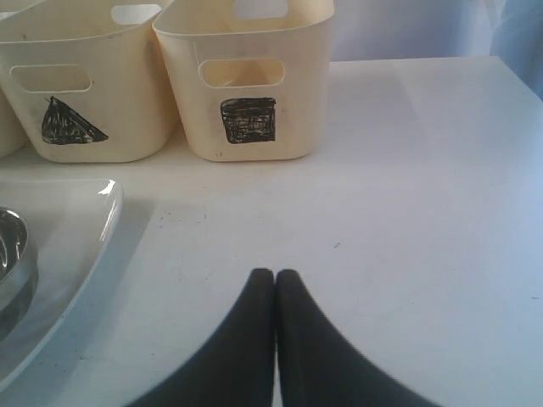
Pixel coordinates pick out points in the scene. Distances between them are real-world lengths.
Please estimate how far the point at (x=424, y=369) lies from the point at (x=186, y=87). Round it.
12 inches
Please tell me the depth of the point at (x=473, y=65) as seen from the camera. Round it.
24 inches
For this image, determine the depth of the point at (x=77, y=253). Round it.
14 inches
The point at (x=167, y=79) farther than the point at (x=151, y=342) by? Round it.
7 inches
